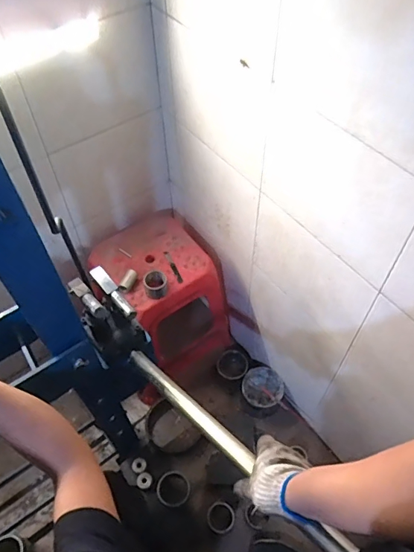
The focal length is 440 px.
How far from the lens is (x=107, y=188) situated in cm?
116.4

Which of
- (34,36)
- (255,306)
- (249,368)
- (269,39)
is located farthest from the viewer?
(249,368)

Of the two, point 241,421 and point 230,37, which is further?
point 241,421

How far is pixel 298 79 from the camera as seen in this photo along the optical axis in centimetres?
66.9

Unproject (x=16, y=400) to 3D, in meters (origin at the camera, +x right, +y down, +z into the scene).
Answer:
(-0.284, 0.185, 0.655)

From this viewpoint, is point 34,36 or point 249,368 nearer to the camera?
point 34,36

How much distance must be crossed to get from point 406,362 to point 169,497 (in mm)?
721

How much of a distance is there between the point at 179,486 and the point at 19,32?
3.619ft

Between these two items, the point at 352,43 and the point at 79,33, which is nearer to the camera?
the point at 352,43

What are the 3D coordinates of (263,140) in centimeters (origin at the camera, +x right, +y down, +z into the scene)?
(10.3, -24.9, 81.0)

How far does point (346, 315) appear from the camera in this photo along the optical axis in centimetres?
87.3

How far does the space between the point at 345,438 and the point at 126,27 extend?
1.07 m

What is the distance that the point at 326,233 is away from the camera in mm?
795

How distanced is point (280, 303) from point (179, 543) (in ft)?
2.11

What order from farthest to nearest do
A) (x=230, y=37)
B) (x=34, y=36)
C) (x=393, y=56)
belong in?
(x=34, y=36) → (x=230, y=37) → (x=393, y=56)

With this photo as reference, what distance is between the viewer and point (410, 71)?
0.53 meters

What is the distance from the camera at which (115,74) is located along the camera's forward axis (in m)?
0.97

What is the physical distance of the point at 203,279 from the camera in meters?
1.12

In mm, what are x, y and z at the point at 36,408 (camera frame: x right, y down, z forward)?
(-256, 199, 661)

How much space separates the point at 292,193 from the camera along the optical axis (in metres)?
0.81

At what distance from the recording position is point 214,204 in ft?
3.63

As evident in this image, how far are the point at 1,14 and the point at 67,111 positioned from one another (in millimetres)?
222

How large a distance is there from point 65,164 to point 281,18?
1.997ft
